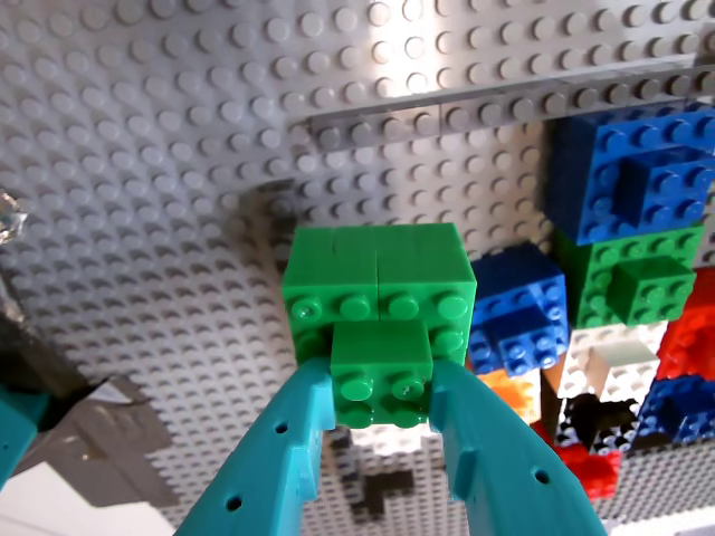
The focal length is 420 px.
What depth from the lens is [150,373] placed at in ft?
0.515

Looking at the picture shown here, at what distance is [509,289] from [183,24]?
10.5cm

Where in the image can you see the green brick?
(378, 304)

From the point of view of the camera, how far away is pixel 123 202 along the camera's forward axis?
0.386 ft

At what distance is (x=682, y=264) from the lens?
11.4 cm

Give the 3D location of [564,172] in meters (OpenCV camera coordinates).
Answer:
(0.059, -0.033, 0.114)

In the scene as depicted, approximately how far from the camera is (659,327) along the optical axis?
131 millimetres

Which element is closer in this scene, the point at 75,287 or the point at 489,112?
the point at 489,112

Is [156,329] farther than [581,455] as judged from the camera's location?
No

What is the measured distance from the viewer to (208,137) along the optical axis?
0.108 metres

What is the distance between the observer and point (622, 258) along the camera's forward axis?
0.117 meters

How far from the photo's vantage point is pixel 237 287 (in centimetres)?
13.5

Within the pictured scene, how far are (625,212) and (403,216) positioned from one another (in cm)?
5.6

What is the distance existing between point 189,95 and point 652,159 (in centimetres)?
11.0

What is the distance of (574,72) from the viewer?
10.8cm

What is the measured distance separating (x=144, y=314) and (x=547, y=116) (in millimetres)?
132

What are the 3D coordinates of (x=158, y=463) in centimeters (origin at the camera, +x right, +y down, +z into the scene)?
(-8.5, 7.7, 19.3)

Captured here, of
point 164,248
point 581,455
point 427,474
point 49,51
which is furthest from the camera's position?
point 427,474
